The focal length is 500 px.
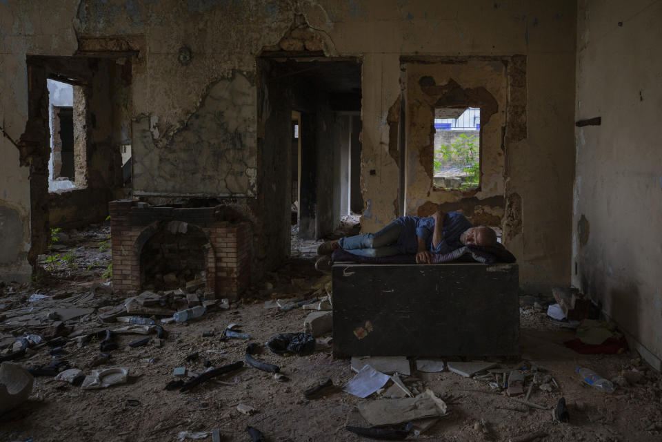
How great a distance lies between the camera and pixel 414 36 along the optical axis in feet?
19.5

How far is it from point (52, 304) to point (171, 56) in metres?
3.24

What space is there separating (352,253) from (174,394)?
1.88 m

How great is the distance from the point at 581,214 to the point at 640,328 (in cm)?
179

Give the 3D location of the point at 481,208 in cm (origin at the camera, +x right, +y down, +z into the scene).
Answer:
(339, -27, 1131)

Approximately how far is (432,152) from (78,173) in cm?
811

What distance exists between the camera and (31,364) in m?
4.12

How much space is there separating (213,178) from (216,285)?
1315mm

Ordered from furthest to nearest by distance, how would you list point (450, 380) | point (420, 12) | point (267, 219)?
point (267, 219) → point (420, 12) → point (450, 380)

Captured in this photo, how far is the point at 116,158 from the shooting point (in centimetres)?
1239

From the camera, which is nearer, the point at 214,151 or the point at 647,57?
the point at 647,57

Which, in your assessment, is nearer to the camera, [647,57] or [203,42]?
[647,57]

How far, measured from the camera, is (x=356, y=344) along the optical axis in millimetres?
4164

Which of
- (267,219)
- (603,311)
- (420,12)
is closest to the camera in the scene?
(603,311)

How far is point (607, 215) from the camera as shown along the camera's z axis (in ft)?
16.3

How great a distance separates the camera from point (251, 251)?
6504 mm

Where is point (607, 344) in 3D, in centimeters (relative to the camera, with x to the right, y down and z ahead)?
(240, 108, 437)

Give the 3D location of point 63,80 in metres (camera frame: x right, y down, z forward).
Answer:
(-5.34, -2.81, 10.06)

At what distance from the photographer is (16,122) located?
20.7ft

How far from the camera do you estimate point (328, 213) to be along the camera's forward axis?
11.3 metres

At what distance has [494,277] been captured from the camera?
4031 millimetres

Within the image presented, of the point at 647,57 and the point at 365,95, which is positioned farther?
the point at 365,95

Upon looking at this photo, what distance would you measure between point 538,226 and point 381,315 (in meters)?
2.92
